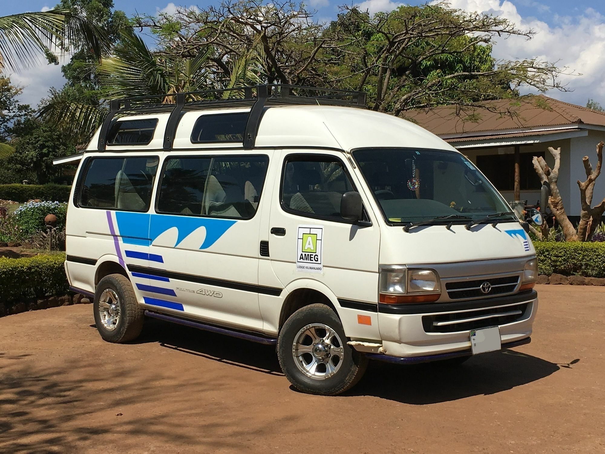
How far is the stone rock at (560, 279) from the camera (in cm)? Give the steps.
Opposite edges: (549, 279), (568, 279)
Actual size ≈ 36.2 cm
Apparent size = 568 - 549 = 19 px
Focal length ≈ 680 px
Distance from the camera = focal length · actual size / apparent size = 680 · 36.2 / 19 = 1295.6 cm
